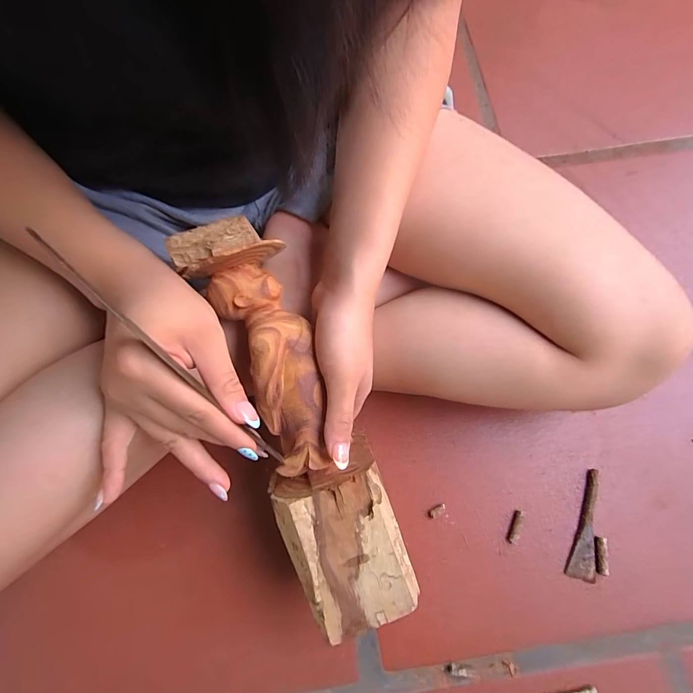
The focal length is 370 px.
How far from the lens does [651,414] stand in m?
0.386

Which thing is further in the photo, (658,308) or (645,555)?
(645,555)

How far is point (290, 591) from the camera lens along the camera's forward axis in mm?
351

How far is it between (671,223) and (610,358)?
0.295 metres

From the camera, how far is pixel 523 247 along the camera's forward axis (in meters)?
0.268

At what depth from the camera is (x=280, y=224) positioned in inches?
12.94

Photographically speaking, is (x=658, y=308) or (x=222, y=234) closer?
(x=222, y=234)

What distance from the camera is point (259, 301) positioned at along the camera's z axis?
263 mm

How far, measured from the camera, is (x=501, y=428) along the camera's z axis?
0.380 metres

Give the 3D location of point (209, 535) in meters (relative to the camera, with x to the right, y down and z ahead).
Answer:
(-0.132, 0.182, 0.359)

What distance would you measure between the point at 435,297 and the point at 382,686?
34.4 centimetres

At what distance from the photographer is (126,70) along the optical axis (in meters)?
0.264

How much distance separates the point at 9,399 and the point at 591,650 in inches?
19.81

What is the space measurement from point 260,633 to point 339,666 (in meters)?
0.077

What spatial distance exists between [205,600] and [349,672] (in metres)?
0.145

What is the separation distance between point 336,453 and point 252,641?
229 millimetres

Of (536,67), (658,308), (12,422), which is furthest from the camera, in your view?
(536,67)

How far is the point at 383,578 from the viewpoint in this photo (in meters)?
0.267

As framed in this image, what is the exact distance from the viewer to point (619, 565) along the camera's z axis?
0.349 m

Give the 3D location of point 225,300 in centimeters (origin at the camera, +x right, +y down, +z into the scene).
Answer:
(-8.5, -3.2, 26.1)

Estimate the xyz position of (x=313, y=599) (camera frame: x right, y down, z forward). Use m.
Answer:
(-0.023, 0.180, 0.265)

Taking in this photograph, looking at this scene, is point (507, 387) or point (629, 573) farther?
point (629, 573)

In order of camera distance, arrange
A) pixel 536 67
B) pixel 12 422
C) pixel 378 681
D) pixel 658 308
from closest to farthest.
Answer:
pixel 12 422, pixel 658 308, pixel 378 681, pixel 536 67
